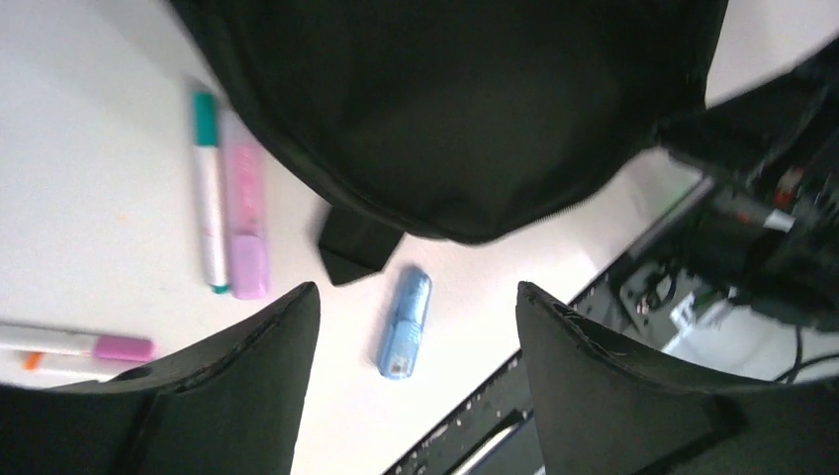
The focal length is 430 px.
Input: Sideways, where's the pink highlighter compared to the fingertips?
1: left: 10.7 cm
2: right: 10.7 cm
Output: 1
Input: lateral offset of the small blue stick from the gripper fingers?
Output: left: 0.9 cm
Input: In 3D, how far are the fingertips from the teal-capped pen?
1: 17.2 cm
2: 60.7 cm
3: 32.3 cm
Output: 1
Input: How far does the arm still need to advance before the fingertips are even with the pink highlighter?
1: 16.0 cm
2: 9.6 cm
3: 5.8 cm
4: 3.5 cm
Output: 2
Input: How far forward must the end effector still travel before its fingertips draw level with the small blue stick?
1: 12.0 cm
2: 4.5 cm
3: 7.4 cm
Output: 3
